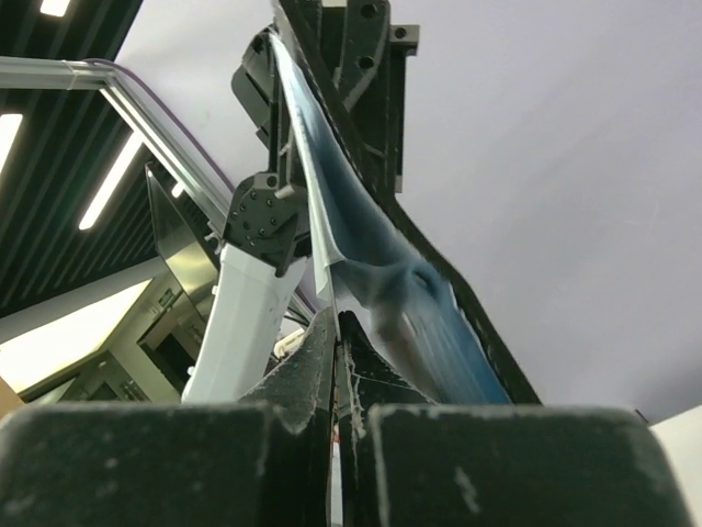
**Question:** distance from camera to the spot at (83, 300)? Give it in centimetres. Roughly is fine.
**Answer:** 389 centimetres

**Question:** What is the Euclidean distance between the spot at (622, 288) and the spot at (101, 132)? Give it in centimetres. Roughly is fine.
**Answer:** 293 centimetres

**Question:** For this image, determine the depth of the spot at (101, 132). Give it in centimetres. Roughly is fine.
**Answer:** 275 centimetres

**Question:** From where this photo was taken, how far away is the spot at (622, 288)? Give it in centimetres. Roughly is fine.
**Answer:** 58 centimetres

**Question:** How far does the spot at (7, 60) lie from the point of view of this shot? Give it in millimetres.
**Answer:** 631 millimetres

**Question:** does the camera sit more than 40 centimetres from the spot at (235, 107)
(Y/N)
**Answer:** Y

